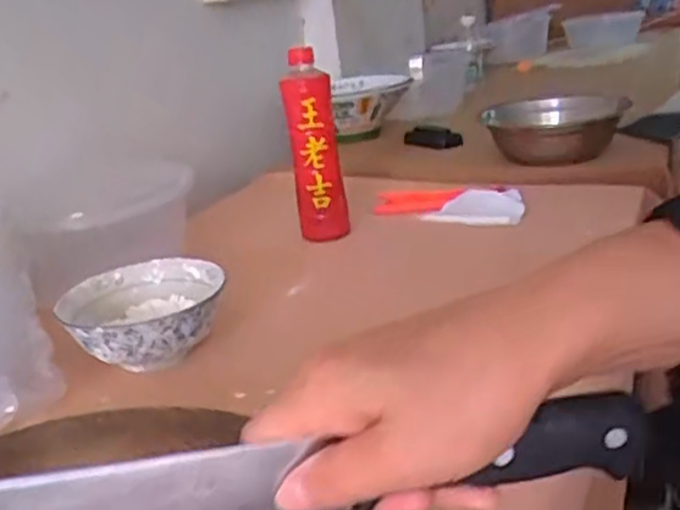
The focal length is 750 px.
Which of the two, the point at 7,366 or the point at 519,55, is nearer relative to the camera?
the point at 7,366

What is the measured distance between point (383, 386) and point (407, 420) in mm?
13

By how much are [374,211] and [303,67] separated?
0.24 m

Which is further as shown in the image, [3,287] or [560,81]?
[560,81]

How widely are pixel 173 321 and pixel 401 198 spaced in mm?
502

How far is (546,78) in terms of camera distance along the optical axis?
2170 millimetres

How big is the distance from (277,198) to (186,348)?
0.49 metres

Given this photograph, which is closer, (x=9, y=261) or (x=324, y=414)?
(x=324, y=414)

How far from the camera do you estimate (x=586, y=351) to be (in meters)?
0.25

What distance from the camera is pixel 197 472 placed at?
270mm

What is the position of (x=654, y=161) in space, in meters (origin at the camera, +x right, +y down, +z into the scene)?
(0.426, -0.127, 1.028)

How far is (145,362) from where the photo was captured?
2.043 feet

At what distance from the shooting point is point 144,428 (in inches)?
18.98

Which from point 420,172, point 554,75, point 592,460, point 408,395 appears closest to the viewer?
point 408,395

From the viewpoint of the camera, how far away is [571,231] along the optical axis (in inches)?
37.41

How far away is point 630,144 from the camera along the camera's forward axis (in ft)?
3.44

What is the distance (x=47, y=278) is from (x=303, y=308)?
38.6 centimetres

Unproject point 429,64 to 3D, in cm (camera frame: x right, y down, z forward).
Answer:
(20.7, -44.5, 174.8)

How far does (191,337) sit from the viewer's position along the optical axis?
2.064 ft

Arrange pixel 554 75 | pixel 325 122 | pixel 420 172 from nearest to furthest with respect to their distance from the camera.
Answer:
pixel 325 122
pixel 420 172
pixel 554 75

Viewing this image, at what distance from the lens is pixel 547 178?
3.389ft

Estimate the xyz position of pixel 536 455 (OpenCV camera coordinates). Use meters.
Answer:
(0.071, 0.072, 0.272)

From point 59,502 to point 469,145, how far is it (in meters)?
0.96
